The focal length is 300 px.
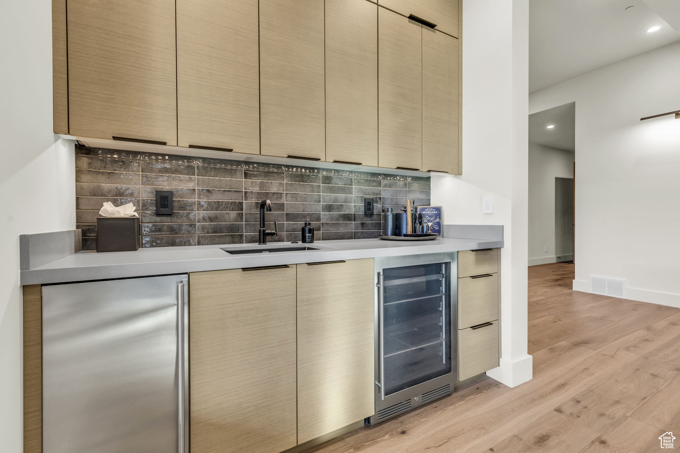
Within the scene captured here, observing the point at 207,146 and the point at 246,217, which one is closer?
the point at 207,146

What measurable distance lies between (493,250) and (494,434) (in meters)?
1.09

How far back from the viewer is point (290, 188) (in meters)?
2.10

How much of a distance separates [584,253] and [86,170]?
5976mm

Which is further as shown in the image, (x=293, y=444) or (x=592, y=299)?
(x=592, y=299)

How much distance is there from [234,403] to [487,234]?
1.89 metres

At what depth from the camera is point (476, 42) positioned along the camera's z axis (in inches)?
91.2

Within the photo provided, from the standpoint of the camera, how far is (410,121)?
86.4 inches

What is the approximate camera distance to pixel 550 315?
3.53 metres

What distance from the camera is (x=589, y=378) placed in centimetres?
212

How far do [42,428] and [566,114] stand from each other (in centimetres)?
726

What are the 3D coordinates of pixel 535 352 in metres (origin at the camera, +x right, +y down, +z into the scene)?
(1.64, 1.06, 2.53)

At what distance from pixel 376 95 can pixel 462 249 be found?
117 centimetres

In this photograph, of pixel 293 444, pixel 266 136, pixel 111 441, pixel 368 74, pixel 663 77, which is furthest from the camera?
pixel 663 77

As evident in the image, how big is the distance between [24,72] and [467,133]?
8.22ft

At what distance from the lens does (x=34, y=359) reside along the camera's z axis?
981 mm

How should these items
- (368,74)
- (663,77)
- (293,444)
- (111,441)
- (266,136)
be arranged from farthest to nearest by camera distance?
(663,77) → (368,74) → (266,136) → (293,444) → (111,441)

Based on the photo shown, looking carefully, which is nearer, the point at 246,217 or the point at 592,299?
the point at 246,217

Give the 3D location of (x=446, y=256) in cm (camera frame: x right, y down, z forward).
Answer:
(67, 19, 189)

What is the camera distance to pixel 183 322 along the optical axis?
3.78 ft

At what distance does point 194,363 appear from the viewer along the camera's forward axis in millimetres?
1177

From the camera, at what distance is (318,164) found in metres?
2.06

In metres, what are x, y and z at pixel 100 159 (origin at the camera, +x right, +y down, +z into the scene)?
(-1.26, -0.36, 1.59)
